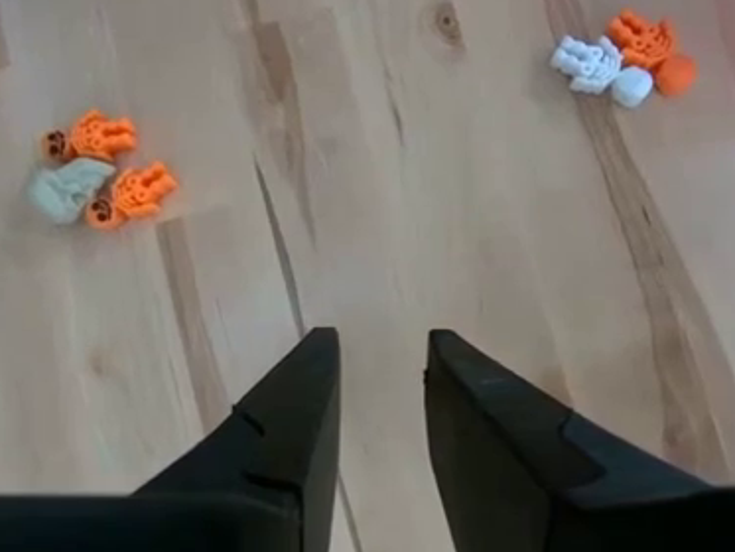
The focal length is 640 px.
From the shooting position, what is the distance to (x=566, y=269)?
0.762ft

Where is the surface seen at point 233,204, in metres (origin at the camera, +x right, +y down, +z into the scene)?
(-0.051, -0.027, 0.240)

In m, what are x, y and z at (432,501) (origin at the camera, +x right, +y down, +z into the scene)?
(0.023, 0.079, 0.230)

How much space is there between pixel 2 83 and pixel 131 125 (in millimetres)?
61

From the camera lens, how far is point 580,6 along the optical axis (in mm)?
237

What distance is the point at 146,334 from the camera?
0.785 feet

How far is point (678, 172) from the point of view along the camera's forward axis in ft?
0.76

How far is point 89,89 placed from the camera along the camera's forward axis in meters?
0.25

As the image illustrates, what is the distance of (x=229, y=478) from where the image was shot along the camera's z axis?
6.0cm

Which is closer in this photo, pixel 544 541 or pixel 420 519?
pixel 544 541

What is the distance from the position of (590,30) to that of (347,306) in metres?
0.14

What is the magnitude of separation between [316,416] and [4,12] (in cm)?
25.8

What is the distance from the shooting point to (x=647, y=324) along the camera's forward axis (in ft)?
0.75

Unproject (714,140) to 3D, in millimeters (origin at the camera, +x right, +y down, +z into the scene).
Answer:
(123, -48, 232)

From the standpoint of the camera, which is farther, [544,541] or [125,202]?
[125,202]

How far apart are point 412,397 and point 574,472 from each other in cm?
17.0

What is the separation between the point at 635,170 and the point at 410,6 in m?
0.10

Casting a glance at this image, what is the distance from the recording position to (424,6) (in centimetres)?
24.1

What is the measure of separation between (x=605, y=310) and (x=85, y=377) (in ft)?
0.63

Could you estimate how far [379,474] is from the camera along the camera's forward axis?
0.23 m
